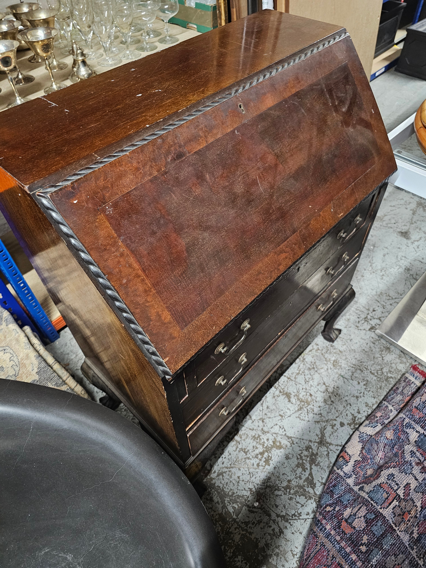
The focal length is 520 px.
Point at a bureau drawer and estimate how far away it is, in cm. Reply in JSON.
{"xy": [268, 330], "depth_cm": 117.4}
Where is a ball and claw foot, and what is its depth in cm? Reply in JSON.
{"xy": [336, 314], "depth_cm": 159.1}
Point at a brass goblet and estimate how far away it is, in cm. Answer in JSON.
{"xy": [42, 49], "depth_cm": 119.6}
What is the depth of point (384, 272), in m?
1.85
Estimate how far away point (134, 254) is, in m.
0.85
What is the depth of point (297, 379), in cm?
154.7
